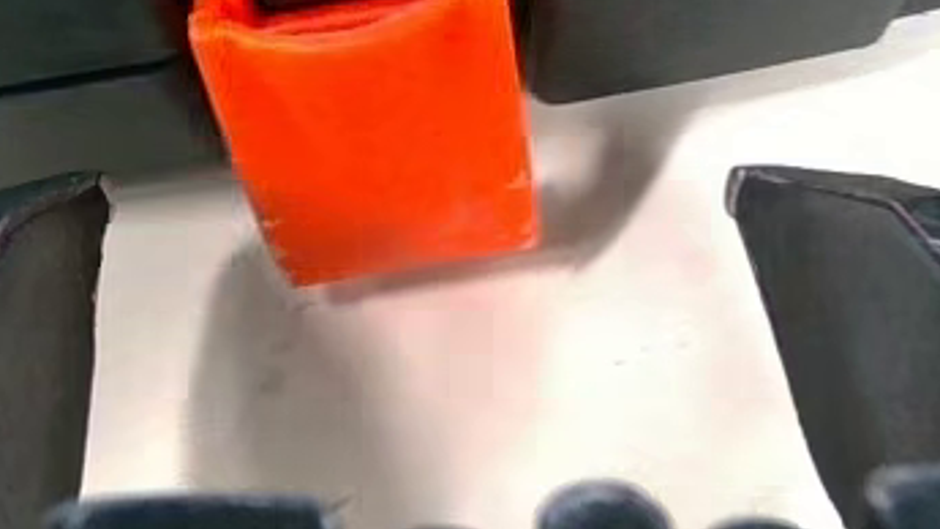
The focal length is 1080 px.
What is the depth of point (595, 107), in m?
0.128
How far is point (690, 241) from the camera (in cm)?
11.9
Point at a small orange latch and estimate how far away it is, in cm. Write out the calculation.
Pixel: (363, 110)
Endpoints: (216, 120), (518, 57)
Span in the image = √((518 − 216)² + (120 − 57)²) = 309 px
Physical span ≈ 2.7 cm
Distance from the camera = focal length × physical span ÷ span in the image = 1080 × 2.7 ÷ 309 = 9.4 cm
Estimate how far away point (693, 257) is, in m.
0.118
